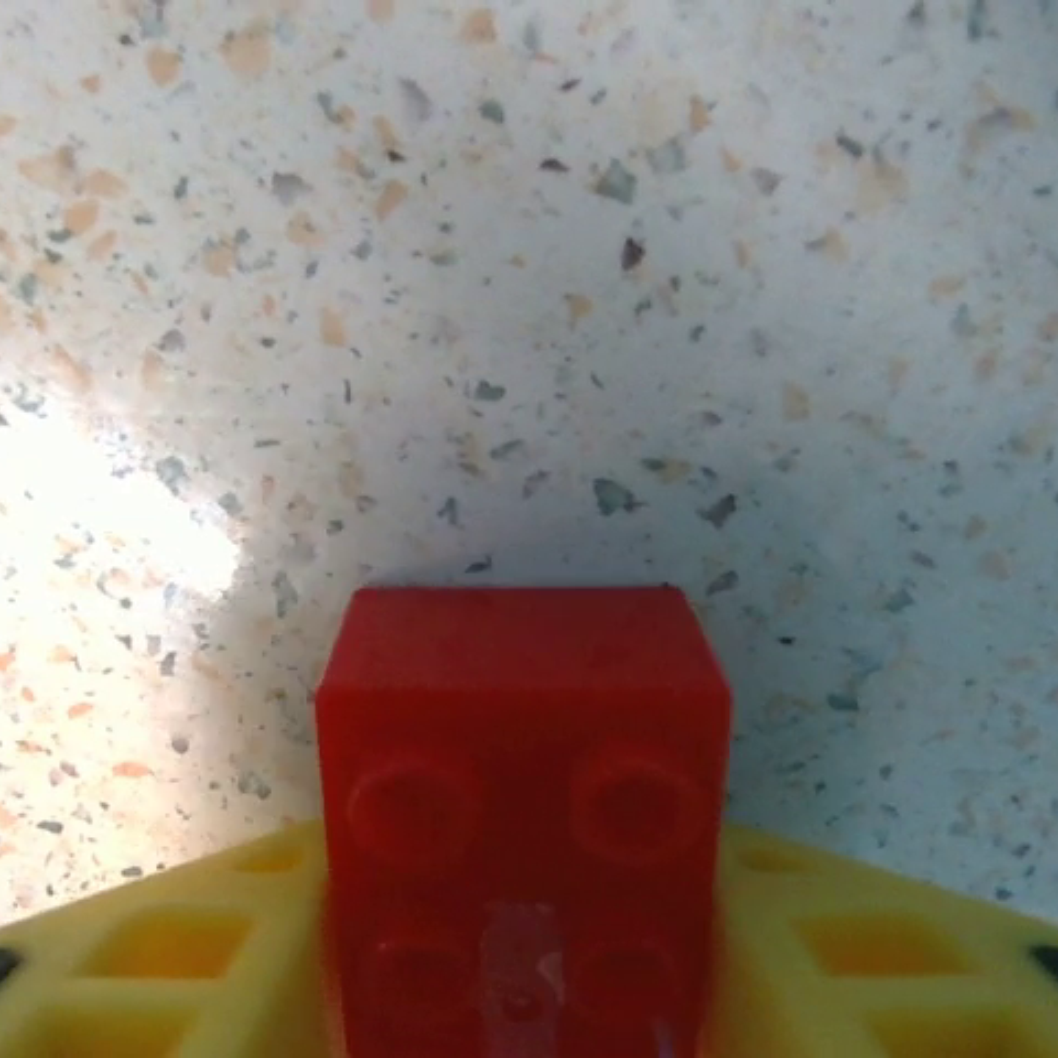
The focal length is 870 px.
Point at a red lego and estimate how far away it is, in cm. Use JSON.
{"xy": [527, 739], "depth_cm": 6.6}
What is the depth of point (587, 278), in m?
0.072
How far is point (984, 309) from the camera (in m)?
0.073
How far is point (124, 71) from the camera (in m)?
0.068
